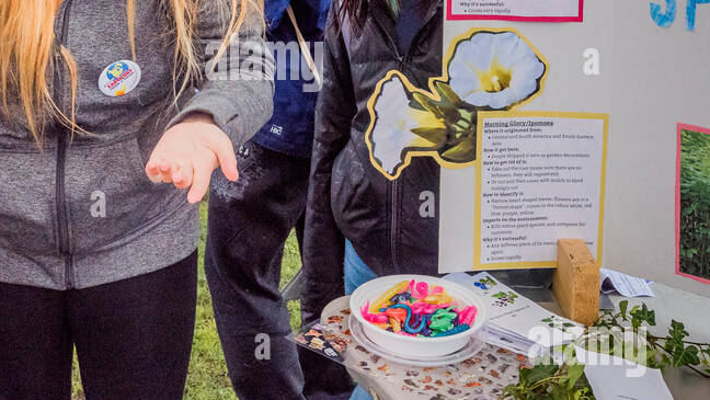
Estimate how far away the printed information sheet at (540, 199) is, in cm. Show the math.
Opposite edges: (539, 110), (539, 267)
Actual span ≈ 21.0 cm
Span in pixels = 267 − 110 = 157 px
Focal length ≈ 910 px
Depth = focal length × actual span / span in pixels = 910 × 21.0 / 157 = 121.7 cm
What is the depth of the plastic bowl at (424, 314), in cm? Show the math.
Opposite edges: (349, 309), (484, 324)
Actual span ≈ 15.8 cm
Span in pixels = √((484 − 349)² + (324 − 309)²) = 136 px
Depth = focal length × actual span / span in pixels = 910 × 15.8 / 136 = 105.7 cm
